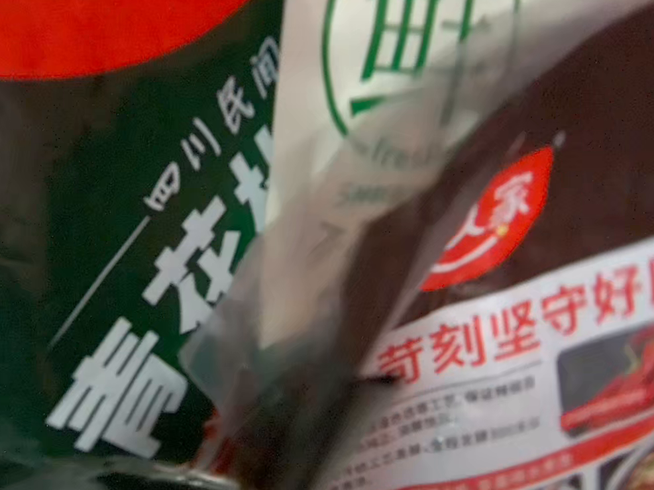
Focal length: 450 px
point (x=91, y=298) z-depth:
6.4 cm
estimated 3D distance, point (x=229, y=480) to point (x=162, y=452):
1.5 cm
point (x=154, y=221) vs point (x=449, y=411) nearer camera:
Point (x=154, y=221)
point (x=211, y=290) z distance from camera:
8.1 cm
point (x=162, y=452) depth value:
8.1 cm
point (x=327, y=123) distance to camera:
8.7 cm
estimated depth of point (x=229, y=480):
8.6 cm
